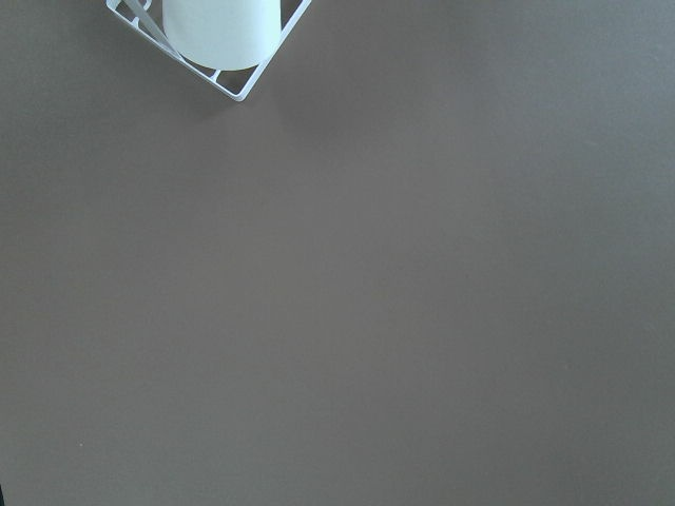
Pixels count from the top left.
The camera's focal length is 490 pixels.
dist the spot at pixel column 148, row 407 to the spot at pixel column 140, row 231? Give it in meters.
It comes to 0.149 meters.
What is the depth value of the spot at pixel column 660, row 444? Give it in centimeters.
Maybe 42.3 centimeters.
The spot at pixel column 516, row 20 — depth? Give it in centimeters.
The camera is 41.5 centimeters from the spot at pixel column 516, row 20.
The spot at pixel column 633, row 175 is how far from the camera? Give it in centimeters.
41.9 centimeters.
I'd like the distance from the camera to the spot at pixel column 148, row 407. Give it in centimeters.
Around 41.6 centimeters.
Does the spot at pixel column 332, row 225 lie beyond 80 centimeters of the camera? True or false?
False.
